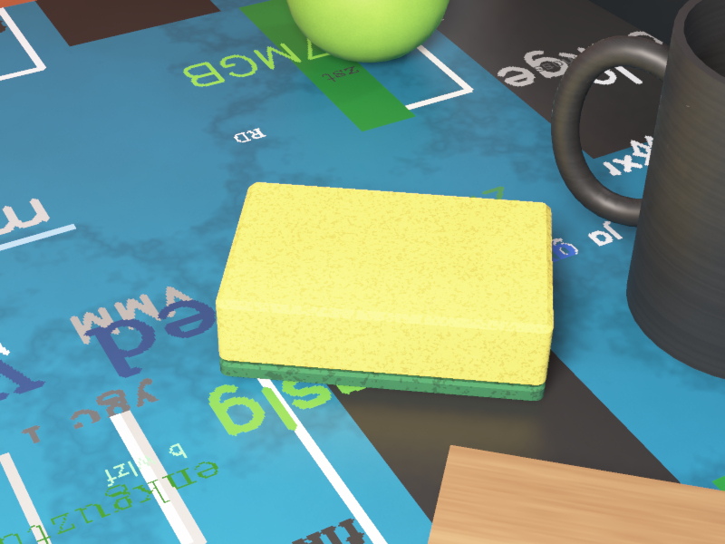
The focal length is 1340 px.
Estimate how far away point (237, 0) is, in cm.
64.0
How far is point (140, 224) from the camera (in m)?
0.500
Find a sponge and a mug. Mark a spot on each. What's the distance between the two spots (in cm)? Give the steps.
Sponge: pixel (389, 291), depth ~ 42.2 cm
Mug: pixel (675, 185), depth ~ 41.7 cm
Gap across the image ~ 9.5 cm
Depth gap = 42.2 - 41.7 = 0.5 cm
Total distance = sqrt(gap across the image**2 + depth gap**2) = sqrt(9.5**2 + 0.5**2) = 9.5 cm
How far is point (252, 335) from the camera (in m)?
0.423
